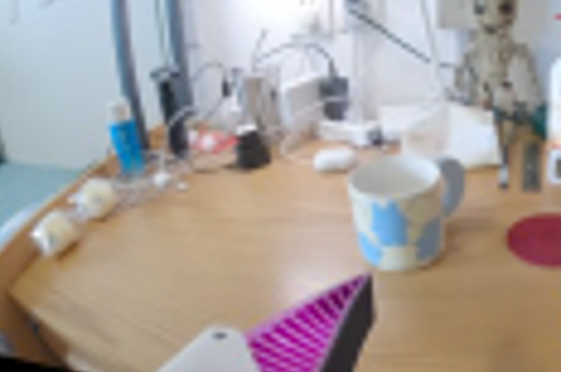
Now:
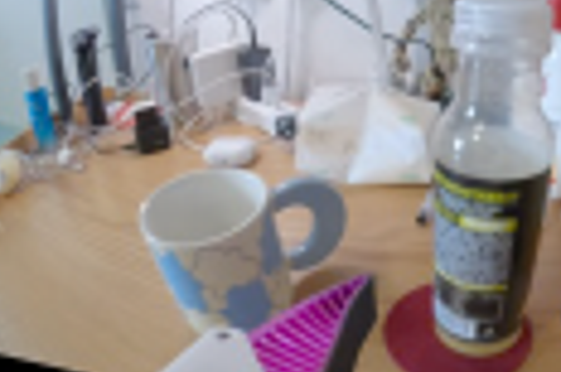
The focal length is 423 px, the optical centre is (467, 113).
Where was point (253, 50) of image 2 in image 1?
[334, 81]
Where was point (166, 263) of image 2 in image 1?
[376, 213]
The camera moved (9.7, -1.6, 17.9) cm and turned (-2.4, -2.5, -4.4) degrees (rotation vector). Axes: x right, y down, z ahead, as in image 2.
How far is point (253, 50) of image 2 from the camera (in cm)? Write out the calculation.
In image 1: (334, 81)
Lens distortion: too large to triangulate
Estimated depth ≈ 48.9 cm
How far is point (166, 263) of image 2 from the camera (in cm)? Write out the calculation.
In image 1: (376, 213)
Lens distortion: too large to triangulate
Estimated depth ≈ 16.7 cm
